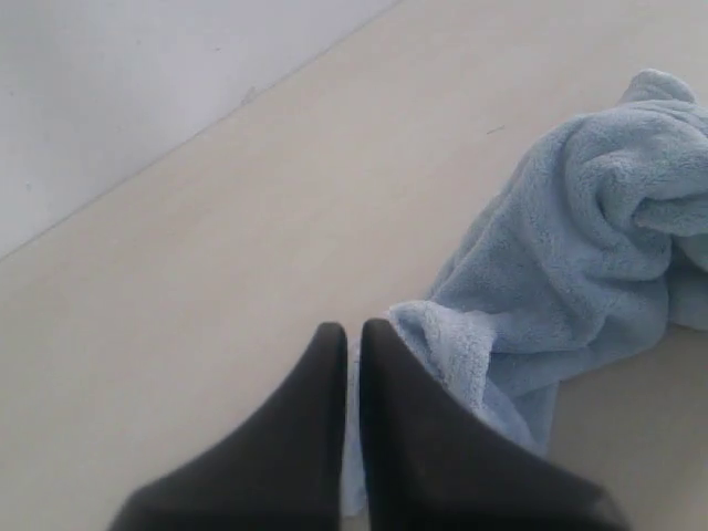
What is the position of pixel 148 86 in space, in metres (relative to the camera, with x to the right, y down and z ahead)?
(-0.189, -0.143, 0.509)

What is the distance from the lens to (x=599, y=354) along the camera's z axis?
307 millimetres

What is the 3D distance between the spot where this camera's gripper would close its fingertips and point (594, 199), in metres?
0.183

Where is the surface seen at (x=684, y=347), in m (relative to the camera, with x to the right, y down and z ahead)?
(0.196, 0.063, 0.324)

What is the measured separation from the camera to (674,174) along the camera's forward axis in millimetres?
237

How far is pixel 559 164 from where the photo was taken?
0.873 feet

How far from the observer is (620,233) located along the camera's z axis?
10.27 inches

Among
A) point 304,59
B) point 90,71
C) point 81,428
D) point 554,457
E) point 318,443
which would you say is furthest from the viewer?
point 304,59

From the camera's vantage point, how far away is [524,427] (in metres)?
0.301

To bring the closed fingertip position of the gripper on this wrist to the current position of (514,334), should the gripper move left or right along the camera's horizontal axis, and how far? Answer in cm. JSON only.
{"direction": "right", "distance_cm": 8.3}

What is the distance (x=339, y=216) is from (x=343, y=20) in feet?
0.931

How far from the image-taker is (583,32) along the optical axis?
1.753 feet

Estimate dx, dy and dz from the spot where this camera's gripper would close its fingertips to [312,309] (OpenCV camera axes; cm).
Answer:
(-3.0, 1.8, 27.7)

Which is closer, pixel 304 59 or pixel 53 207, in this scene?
pixel 53 207

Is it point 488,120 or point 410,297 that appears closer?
point 410,297

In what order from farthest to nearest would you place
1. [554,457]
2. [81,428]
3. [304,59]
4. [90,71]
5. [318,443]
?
[304,59], [90,71], [81,428], [554,457], [318,443]

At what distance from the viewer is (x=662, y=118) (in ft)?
0.821

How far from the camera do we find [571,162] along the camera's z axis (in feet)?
0.848

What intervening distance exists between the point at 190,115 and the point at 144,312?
221 mm

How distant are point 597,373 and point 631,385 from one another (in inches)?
0.71

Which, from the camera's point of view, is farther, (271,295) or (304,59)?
(304,59)

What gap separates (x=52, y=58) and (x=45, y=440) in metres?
0.293

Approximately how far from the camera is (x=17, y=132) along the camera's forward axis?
0.455m

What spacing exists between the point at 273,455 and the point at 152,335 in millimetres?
378

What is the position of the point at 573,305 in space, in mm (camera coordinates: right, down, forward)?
(112, 33, 277)

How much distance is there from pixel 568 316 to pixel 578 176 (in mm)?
76

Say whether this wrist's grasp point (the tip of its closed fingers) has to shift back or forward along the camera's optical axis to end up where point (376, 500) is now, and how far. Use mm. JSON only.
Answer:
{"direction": "back", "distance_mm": 32}
